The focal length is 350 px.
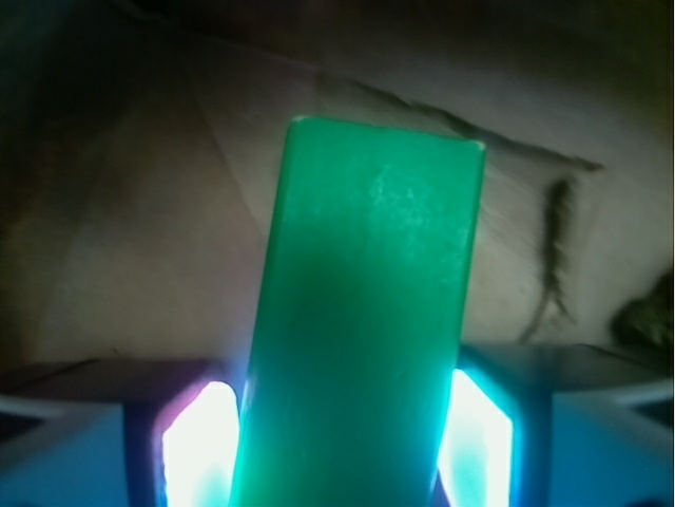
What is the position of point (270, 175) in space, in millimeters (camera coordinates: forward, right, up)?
(83, -12, 20)

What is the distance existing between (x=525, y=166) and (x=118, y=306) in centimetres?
10.4

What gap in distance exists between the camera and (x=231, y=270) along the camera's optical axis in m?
0.083

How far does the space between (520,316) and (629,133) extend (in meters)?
0.052

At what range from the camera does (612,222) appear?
78mm

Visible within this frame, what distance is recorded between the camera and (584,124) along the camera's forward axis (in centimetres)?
7.9

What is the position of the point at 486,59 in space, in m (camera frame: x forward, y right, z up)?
(0.079, 0.039, 0.047)

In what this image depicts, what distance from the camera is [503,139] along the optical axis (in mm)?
83

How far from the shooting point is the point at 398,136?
0.065 metres

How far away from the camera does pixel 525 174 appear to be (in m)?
0.082

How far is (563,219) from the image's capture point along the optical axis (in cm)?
8.1

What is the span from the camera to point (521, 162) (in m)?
0.082

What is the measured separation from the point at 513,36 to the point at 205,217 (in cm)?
8.6

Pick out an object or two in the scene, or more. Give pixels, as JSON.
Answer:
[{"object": "green block", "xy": [364, 317]}]

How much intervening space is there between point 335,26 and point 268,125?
2.8 centimetres
